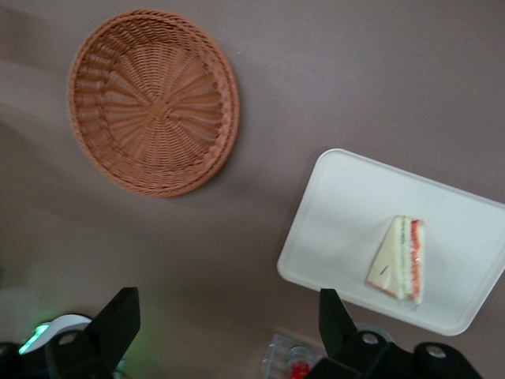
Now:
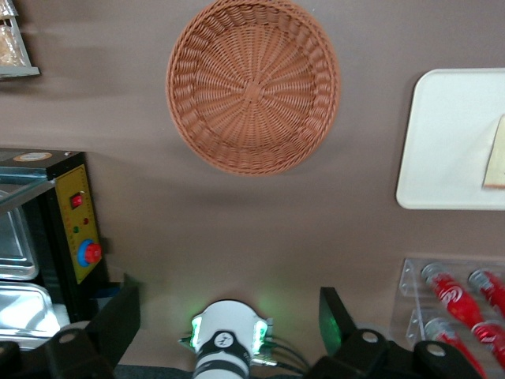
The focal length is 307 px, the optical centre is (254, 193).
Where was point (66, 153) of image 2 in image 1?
out of view
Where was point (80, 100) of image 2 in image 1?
out of view
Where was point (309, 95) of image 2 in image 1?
[213, 131]
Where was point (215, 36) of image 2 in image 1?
[138, 44]
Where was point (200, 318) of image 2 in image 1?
[46, 327]
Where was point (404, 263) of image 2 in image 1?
[272, 337]
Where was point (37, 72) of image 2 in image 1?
out of view
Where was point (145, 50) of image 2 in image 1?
[70, 34]
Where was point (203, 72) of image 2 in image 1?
[118, 74]
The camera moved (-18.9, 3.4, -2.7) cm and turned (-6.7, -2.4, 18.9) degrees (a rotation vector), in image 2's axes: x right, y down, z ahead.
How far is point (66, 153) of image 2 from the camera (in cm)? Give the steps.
In image 1: out of view, so can't triangulate
Estimated depth: about 60.0 cm
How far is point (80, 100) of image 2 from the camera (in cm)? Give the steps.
In image 1: out of view, so can't triangulate
Estimated depth: about 58.8 cm
